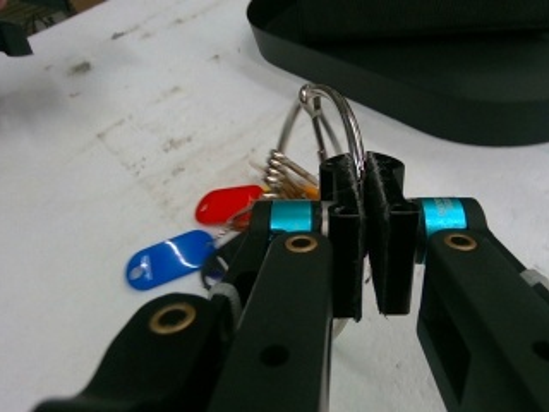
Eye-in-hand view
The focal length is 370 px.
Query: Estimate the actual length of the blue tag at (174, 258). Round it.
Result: about 2 inches
